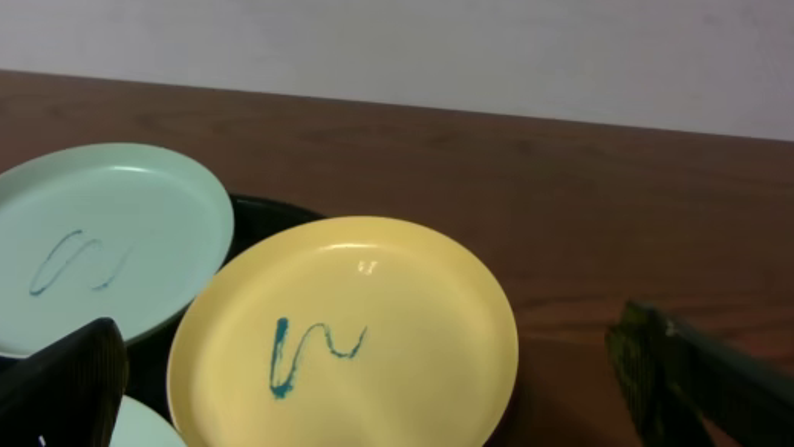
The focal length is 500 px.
Project the fingertip-to-yellow plate seen at (344, 332) vector onto the approach axis: how long is it? In inches, please. Answer in a sentence. Along the tool axis, the yellow plate seen at (344, 332) sits beyond the tool tip by 5.8 inches.
Which side would I find the mint plate seen at (77, 248) on relative to my fingers, left or right? Answer in a sentence. From the hand's current position, the mint plate seen at (77, 248) is to the left.
How far should the end effector advance along its axis to be level with the mint plate seen at (77, 248)? In inches, please. Answer in a sentence. Along where the gripper points, the separation between its tips and the mint plate seen at (77, 248) is 8.2 inches.
